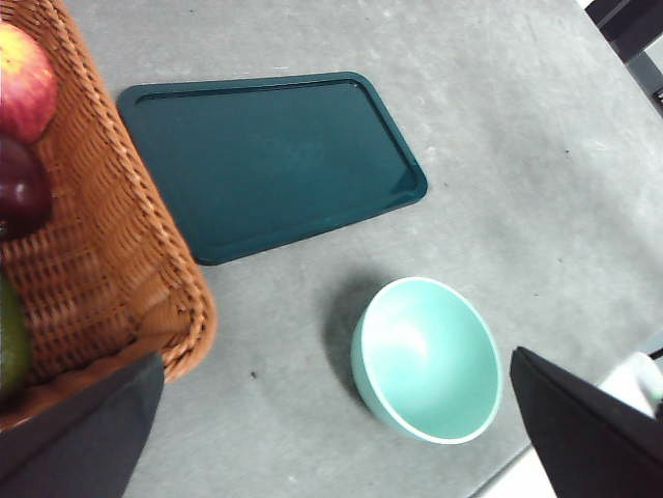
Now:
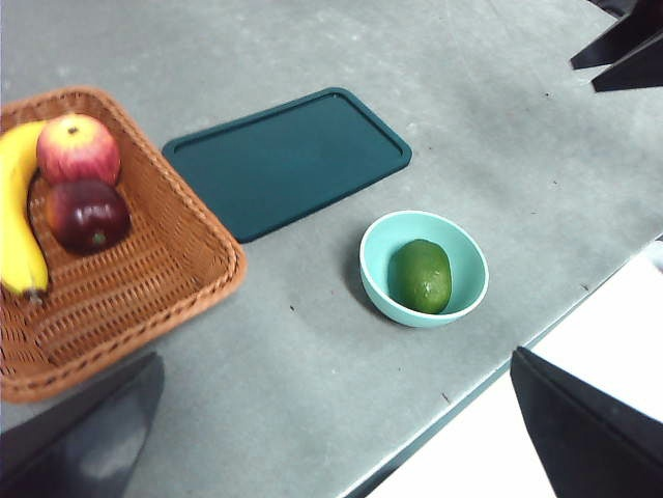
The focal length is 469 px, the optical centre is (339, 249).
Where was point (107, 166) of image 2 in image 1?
[33, 115]
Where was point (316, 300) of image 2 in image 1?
[286, 368]
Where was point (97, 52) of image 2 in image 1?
out of view
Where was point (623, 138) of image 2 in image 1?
[626, 223]
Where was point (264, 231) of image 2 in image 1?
[237, 255]
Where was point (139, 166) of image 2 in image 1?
[83, 126]
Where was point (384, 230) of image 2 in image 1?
[391, 297]
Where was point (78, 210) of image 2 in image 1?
out of view
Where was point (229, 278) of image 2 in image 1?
[189, 349]
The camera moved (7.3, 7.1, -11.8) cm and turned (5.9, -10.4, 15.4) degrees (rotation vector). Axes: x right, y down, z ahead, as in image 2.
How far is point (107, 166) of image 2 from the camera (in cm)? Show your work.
Match in image 1: (33, 115)
Lens distortion: small
Without the rotation = (33, 115) rotated by (-5.9, 10.4, -15.4) degrees = (130, 241)
Shift in y = 241 - 166 = 75 px
Pixels from centre = 241 - 249 = -8 px
Depth = (focal length * move down - pixels from centre * move ahead) / shift = (469 * 7.1 - (-8) * (-11.8)) / 75 = (3329.9 - 94.4) / 75 = 3235.5 / 75 = 43.1 cm
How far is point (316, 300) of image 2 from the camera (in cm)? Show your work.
Match in image 1: (286, 368)
Lens distortion: small
Without the rotation = (286, 368) rotated by (-5.9, 10.4, -15.4) degrees = (411, 420)
Shift in y = 420 - 300 = 120 px
Pixels from centre = 420 - 249 = 171 px
Depth = (focal length * move down - pixels from centre * move ahead) / shift = (469 * 7.1 - 171 * (-11.8)) / 120 = (3329.9 - (-2017.8)) / 120 = 5347.7 / 120 = 44.6 cm
